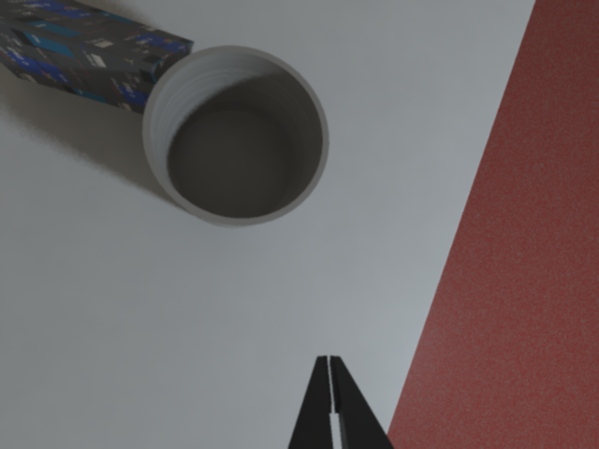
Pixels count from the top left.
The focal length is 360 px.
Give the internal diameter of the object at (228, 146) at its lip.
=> 11 cm.
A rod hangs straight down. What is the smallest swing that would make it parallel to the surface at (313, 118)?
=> 2°.
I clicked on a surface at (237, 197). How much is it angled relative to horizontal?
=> 0°.
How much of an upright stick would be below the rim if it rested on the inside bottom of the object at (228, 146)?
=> 9 cm.
